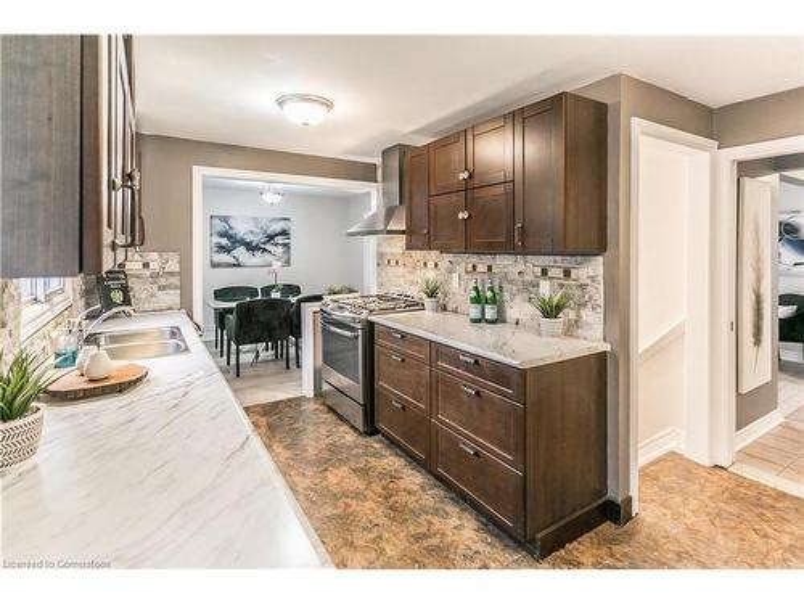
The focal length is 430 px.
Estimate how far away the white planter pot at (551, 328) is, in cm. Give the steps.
Edges: (539, 327), (564, 327)
Real size ~ 14.5 cm
Apparent size = 564 - 539 = 25 px
Depth = focal length * real size / apparent size = 430 * 14.5 / 25 = 249.4 cm
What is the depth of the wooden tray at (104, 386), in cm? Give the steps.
Edges: (42, 392), (148, 373)
Real size ~ 37.2 cm
Apparent size = sqrt((148 - 42)**2 + (392 - 373)**2) = 108 px
Depth = focal length * real size / apparent size = 430 * 37.2 / 108 = 148.1 cm
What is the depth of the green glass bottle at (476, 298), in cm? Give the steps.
Edges: (475, 280), (475, 322)
Real size ~ 29.5 cm
Apparent size = 322 - 280 = 42 px
Depth = focal length * real size / apparent size = 430 * 29.5 / 42 = 302.0 cm
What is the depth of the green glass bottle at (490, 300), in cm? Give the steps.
Edges: (491, 281), (491, 323)
Real size ~ 28.4 cm
Apparent size = 323 - 281 = 42 px
Depth = focal length * real size / apparent size = 430 * 28.4 / 42 = 290.8 cm
